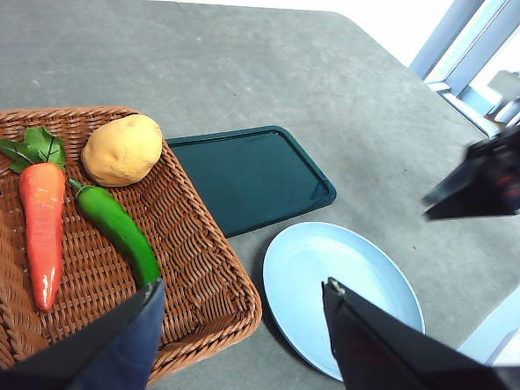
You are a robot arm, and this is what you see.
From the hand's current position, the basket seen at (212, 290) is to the left.
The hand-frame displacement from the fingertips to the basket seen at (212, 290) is 32 mm left, 134 mm down and 227 mm forward.
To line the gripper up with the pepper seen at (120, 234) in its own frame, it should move 121 mm left and 85 mm down.
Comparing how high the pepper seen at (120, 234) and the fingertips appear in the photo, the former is higher.
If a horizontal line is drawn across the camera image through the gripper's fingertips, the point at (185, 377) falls below it.
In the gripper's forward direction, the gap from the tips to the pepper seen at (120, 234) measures 248 mm.
